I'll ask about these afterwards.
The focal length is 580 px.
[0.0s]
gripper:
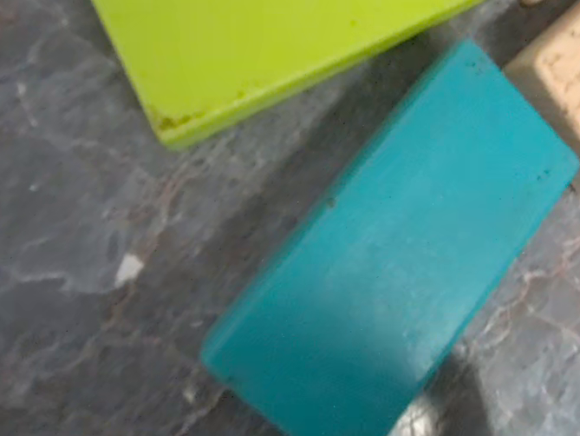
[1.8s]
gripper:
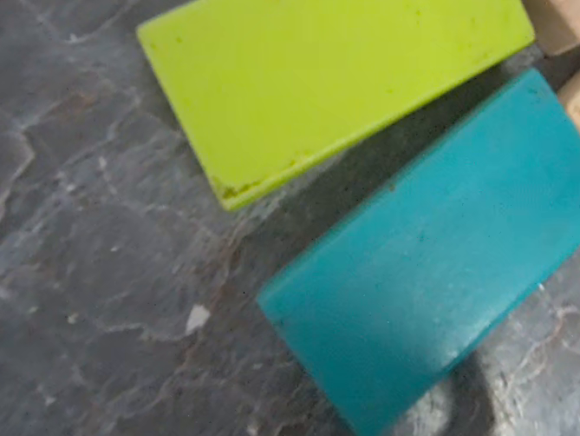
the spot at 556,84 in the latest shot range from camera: 109 millimetres
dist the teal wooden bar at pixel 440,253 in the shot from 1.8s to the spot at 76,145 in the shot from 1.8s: 63 millimetres
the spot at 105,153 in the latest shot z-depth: 107 millimetres
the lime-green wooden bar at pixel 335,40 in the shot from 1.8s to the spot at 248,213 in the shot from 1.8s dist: 33 millimetres
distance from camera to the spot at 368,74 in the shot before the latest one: 100 millimetres
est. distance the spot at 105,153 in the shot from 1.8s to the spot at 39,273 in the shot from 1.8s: 21 millimetres
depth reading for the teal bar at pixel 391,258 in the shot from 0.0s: 88 millimetres
